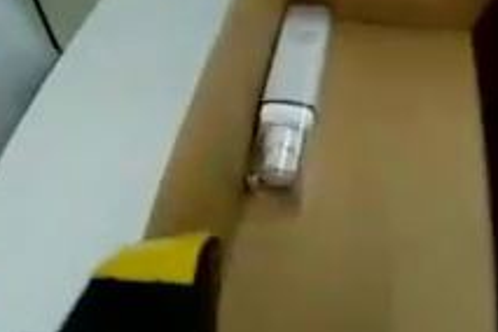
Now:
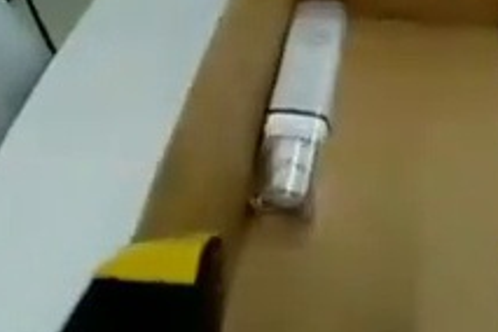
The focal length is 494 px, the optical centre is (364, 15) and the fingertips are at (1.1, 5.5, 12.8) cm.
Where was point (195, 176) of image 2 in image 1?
[198, 165]
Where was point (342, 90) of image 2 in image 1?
[328, 83]
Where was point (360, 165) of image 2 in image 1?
[344, 155]
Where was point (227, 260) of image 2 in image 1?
[224, 250]
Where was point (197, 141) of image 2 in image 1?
[200, 135]
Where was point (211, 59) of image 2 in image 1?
[213, 63]
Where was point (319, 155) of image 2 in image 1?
[307, 140]
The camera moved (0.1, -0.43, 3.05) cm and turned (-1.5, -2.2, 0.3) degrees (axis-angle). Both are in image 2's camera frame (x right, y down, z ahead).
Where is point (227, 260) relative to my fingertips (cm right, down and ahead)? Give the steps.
Same point in image 1: (224, 250)
Lens distortion: too large to triangulate
Depth ≈ 17.4 cm
Right of the camera ≈ -5.4 cm
Down from the camera ≈ 9.8 cm
From the fingertips = (right, down, depth) - fingertips = (-5.4, 9.8, 17.4) - (1.1, 5.5, 12.8) = (-6.5, 4.3, 4.6) cm
Is that point where the fingertips would close? no
